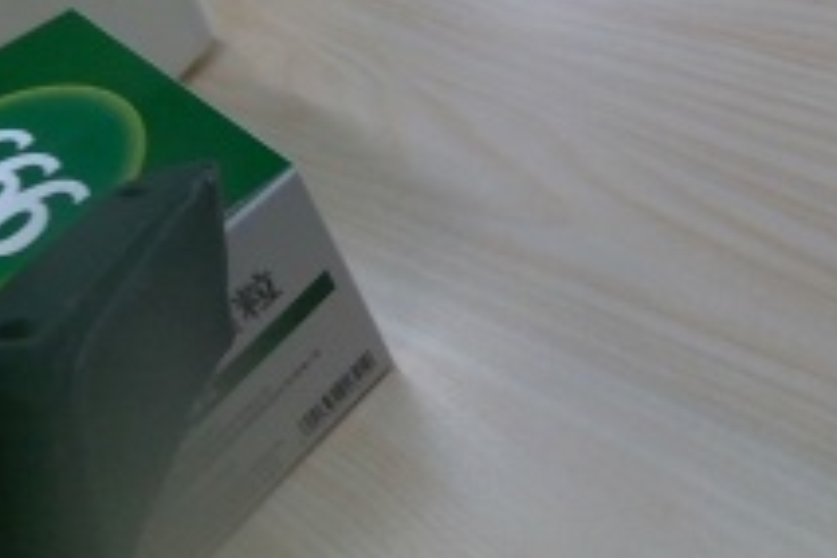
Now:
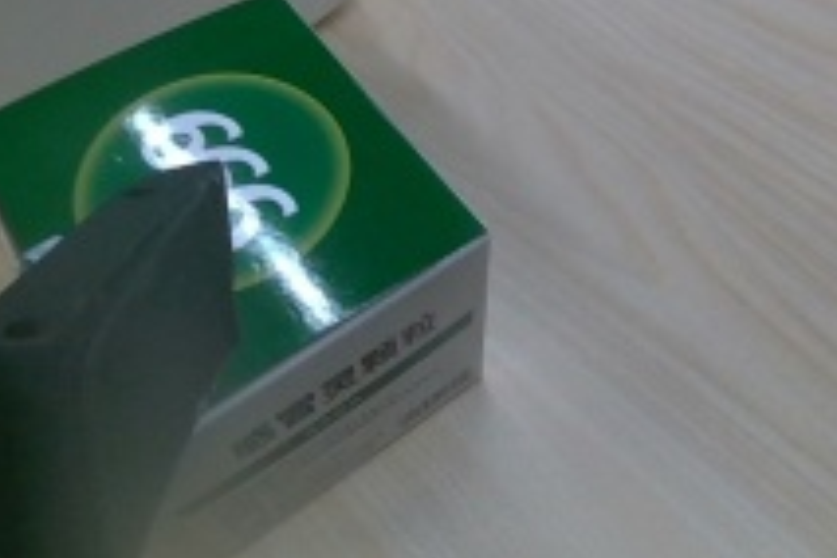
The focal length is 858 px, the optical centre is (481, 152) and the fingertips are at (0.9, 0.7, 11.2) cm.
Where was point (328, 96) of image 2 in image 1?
[132, 90]
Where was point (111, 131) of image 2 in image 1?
out of view
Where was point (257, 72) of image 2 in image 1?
[55, 83]
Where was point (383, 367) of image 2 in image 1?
[234, 349]
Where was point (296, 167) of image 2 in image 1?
[89, 158]
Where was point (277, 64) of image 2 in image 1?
[77, 73]
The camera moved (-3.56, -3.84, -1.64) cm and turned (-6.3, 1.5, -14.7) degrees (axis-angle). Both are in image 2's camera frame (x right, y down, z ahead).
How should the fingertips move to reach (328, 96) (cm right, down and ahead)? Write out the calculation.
In image 1: (132, 90)
Lens distortion: small
Without the rotation = (132, 90) rotated by (6.3, -1.5, 14.7) degrees = (139, -99)
Shift in y = -99 - 96 = -195 px
Pixels from centre = -99 - 152 = -251 px
Depth = (focal length · move down - pixels from centre · move ahead) / shift = (858 · (-3.84) - (-251) · (-1.64)) / (-195) = (-3294.72 - 411.64) / (-195) = -3706.36 / (-195) = 19.0 cm
Right of the camera = (x - centre x) · depth / focal length = (328 - 481) · 19.0 / 858 = -3.4 cm
Down from the camera = (y - centre y) · depth / focal length = (96 - 152) · 19.0 / 858 = -1.2 cm
Offset = (right, down, depth) - fingertips = (-3.4, -1.2, 19.0) - (0.9, 0.7, 11.2) = (-4.3, -1.9, 7.8) cm
Would closing now pinch that exact spot? no
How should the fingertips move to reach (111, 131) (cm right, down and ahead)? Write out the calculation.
In image 1: out of view, so can't triangulate
Depth ≈ 17.5 cm
Right of the camera = (x - centre x) · depth / focal length = (111 - 481) · 17.5 / 858 = -7.5 cm
Down from the camera = (y - centre y) · depth / focal length = (131 - 152) · 17.5 / 858 = -0.4 cm
Offset = (right, down, depth) - fingertips = (-7.5, -0.4, 17.5) - (0.9, 0.7, 11.2) = (-8.4, -1.1, 6.3) cm
Would closing now pinch that exact spot? no
